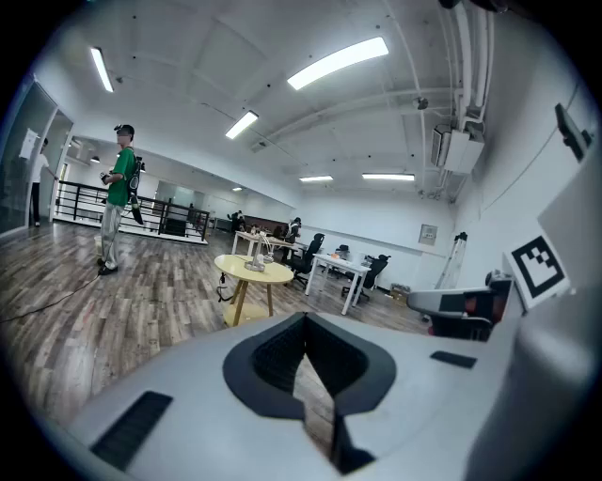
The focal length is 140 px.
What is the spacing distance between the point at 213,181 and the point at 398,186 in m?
6.697

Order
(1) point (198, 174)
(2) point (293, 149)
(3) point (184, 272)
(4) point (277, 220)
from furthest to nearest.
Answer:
(4) point (277, 220), (1) point (198, 174), (2) point (293, 149), (3) point (184, 272)

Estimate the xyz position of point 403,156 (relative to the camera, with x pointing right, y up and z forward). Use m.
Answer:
(2.366, 2.025, 2.613)

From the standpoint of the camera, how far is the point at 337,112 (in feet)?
7.295

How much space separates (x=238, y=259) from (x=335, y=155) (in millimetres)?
3852

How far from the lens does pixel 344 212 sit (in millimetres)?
5034

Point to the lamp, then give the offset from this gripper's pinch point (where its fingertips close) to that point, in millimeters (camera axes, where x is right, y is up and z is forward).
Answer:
[256, 256], offset (-338, -43, 865)

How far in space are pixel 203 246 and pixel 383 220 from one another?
5.546 m

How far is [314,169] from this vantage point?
15.121 feet

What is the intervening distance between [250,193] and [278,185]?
145.1 centimetres

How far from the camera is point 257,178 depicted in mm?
4707

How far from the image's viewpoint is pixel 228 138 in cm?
353.8

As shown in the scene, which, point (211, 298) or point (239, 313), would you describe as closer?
point (239, 313)

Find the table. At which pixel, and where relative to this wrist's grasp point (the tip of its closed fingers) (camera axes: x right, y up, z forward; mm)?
(244, 275), offset (-358, -145, 688)

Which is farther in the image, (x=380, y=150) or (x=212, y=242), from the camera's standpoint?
(x=212, y=242)

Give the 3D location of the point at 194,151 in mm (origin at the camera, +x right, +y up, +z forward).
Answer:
(-3057, 2563, 3009)

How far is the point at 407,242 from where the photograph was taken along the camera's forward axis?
3641mm

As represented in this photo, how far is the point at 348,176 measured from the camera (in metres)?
4.315

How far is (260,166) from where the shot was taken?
15.219 ft
